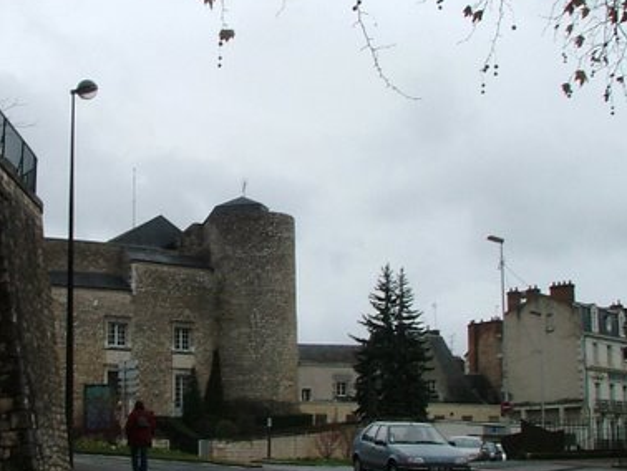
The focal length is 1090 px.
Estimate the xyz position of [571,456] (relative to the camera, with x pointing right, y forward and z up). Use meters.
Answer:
(9.65, 41.20, -8.31)

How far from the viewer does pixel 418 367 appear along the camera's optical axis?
64.7 metres

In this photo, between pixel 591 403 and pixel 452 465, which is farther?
pixel 591 403

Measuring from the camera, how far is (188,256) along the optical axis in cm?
7206

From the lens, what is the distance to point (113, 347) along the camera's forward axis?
2570 inches

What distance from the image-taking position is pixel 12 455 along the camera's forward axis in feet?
55.0

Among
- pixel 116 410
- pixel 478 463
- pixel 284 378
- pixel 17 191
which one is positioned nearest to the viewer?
pixel 17 191

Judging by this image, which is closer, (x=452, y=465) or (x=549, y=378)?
(x=452, y=465)

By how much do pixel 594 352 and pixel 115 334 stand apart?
34378 millimetres

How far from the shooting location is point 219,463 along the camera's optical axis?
35225 millimetres

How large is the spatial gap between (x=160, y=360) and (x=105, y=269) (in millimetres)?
6646

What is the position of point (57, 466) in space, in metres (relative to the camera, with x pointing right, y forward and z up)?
(-5.37, 22.65, -4.85)

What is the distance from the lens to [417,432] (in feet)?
82.5

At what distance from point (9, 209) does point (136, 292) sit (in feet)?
158

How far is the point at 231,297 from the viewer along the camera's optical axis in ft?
230

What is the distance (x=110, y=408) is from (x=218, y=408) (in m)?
38.8

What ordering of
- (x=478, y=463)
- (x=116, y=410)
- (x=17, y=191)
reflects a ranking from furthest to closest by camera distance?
(x=116, y=410) → (x=478, y=463) → (x=17, y=191)

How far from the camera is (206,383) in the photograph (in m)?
69.1

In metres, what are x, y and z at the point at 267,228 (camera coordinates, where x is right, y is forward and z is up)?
(-2.99, 71.07, 0.48)

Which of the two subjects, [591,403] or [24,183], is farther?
[591,403]

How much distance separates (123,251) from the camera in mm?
68491

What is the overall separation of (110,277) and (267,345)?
10.9m

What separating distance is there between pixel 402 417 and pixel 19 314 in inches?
1750
